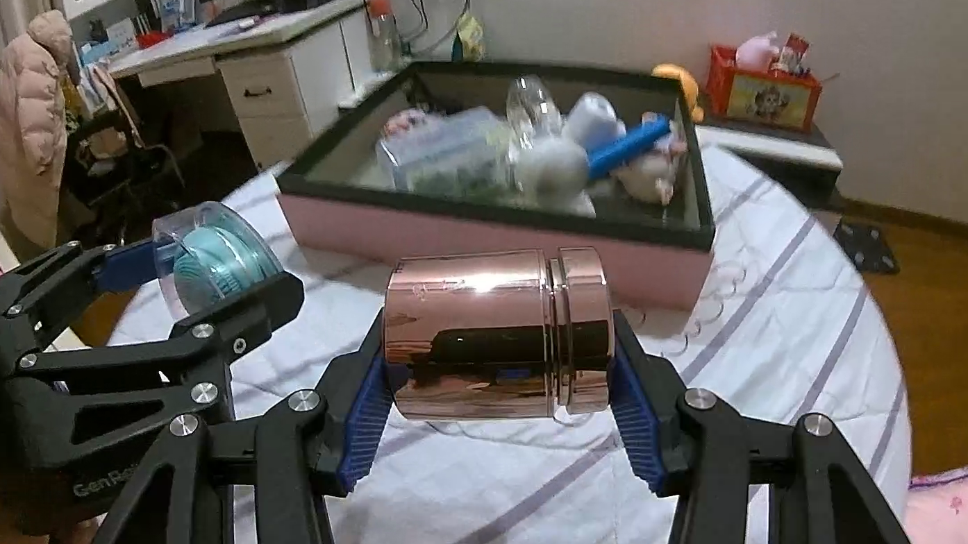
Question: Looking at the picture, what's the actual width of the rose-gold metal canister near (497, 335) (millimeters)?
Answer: 52

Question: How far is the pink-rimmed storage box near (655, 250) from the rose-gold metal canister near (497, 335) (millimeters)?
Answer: 141

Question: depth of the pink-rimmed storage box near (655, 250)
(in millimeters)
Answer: 208

